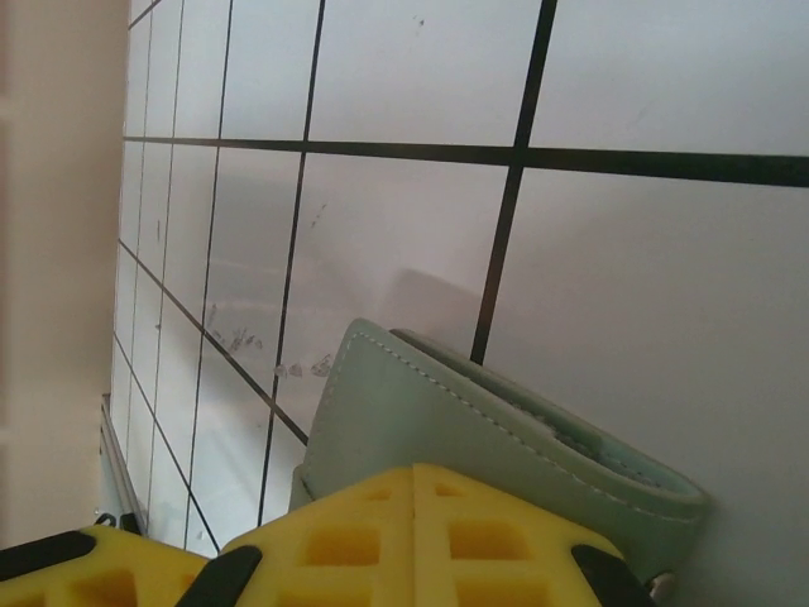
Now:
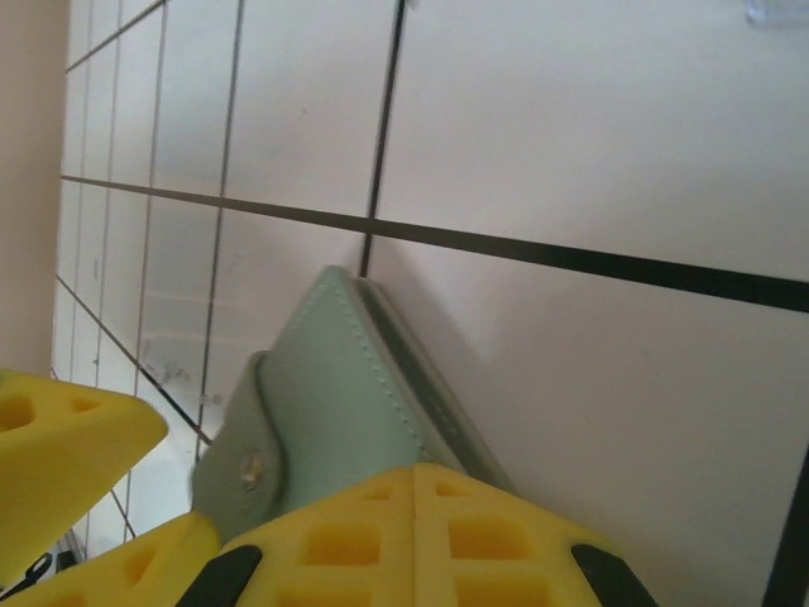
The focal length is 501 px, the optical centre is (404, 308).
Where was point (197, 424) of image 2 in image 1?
[271, 396]
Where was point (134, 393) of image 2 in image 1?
[199, 360]
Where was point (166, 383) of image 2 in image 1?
[235, 351]
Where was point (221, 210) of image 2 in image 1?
[305, 156]
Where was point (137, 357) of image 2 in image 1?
[202, 322]
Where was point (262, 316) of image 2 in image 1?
[356, 278]
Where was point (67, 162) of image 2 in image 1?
[129, 122]
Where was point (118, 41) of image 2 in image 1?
out of view
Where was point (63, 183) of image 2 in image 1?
[126, 145]
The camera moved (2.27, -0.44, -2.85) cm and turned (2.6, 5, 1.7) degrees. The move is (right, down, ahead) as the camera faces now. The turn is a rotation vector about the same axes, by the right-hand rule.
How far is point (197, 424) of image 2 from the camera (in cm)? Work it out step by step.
Match in image 1: (271, 396)
Lens distortion: small
Without the rotation = (271, 396) rotated by (-2.6, -5, -1.7) degrees = (225, 427)
Disparity in x = 225 - 197 = 28 px
Pixels from centre = 225 - 404 = -179 px
Depth = (focal length × move right - pixels from centre × move ahead) / disparity = (501 × 2.27 - (-179) × (-2.85)) / 28 = (1137.27 - 510.15) / 28 = 627.12 / 28 = 22.4 cm
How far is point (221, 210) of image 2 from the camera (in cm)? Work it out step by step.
Match in image 1: (305, 156)
Lens distortion: small
Without the rotation = (305, 156) rotated by (-2.6, -5, -1.7) degrees = (256, 181)
Disparity in x = 256 - 221 = 35 px
Pixels from centre = 256 - 404 = -148 px
Depth = (focal length × move right - pixels from centre × move ahead) / disparity = (501 × 2.27 - (-148) × (-2.85)) / 35 = (1137.27 - 421.8) / 35 = 715.47 / 35 = 20.4 cm
